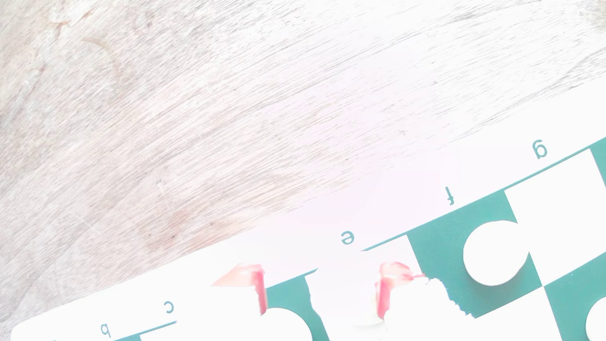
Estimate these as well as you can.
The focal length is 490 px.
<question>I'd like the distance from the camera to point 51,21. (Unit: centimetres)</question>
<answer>24.6 cm.</answer>
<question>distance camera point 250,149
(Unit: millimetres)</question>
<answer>188 mm.</answer>
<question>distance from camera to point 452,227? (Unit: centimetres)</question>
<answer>16.1 cm.</answer>
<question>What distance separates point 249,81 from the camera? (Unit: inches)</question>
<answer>7.7 in.</answer>
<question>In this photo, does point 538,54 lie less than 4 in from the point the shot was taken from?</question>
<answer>No.</answer>
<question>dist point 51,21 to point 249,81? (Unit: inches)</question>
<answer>6.1 in.</answer>
